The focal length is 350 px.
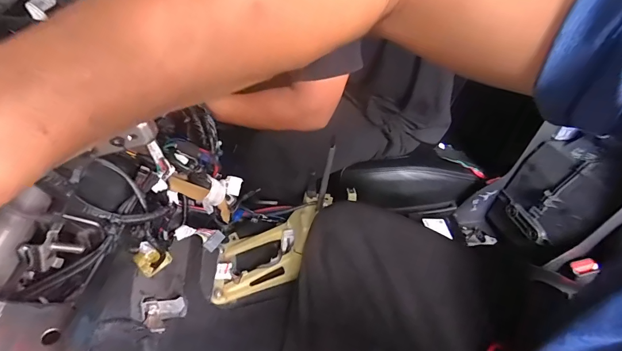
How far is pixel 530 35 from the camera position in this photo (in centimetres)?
16.8

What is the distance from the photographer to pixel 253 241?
742mm

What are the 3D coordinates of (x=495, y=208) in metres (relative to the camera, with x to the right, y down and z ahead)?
(0.471, 0.083, 0.884)

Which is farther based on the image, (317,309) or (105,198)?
(317,309)

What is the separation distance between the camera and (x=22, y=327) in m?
0.226

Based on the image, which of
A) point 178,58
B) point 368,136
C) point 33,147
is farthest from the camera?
point 368,136

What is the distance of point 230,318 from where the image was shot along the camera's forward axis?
25.04 inches

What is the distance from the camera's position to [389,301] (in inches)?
17.85

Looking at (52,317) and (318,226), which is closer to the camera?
(52,317)

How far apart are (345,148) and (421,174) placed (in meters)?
0.192

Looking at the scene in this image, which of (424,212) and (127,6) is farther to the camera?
(424,212)

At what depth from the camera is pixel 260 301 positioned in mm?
661

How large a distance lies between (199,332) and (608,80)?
64.8 cm

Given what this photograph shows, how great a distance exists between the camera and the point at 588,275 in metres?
0.699

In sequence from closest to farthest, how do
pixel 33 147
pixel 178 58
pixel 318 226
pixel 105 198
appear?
pixel 33 147 → pixel 178 58 → pixel 105 198 → pixel 318 226

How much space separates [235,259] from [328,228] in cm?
28.9

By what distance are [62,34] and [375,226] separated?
0.432 m

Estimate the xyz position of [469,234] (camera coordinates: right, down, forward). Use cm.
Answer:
(40.1, 14.9, 87.5)

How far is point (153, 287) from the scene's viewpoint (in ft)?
1.939

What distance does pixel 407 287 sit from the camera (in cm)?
44.8

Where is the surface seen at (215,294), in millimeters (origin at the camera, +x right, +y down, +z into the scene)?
(-178, 221, 646)

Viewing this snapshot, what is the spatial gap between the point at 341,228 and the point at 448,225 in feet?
1.329

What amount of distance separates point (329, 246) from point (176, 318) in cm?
30.4
